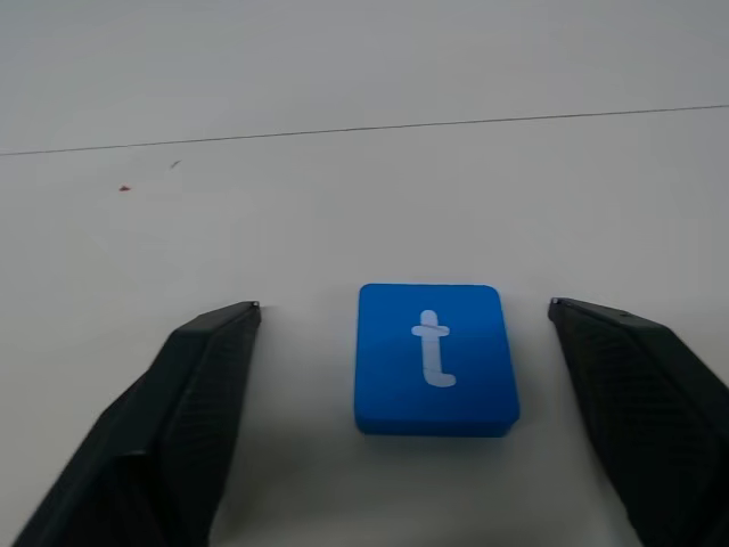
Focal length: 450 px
> Could you check which is nearer to the camera, point 694,375 or point 541,421?
Point 694,375 sits closer.
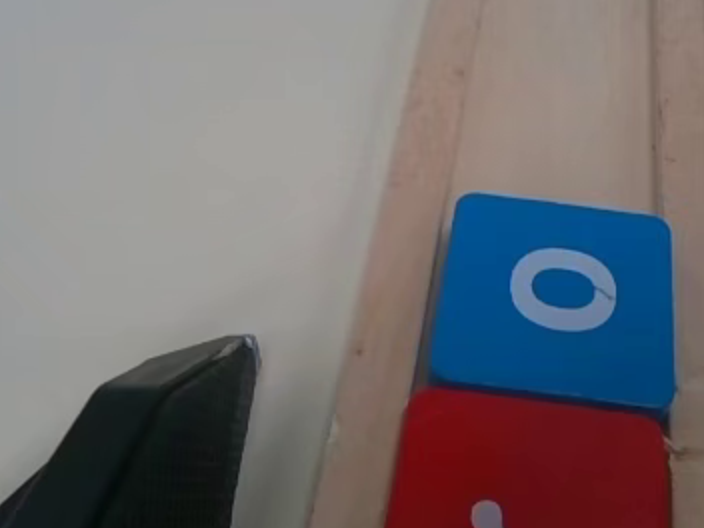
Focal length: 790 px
> Could you check which is nearer to the camera, point 481,81 or point 499,397?
Point 499,397 sits closer.
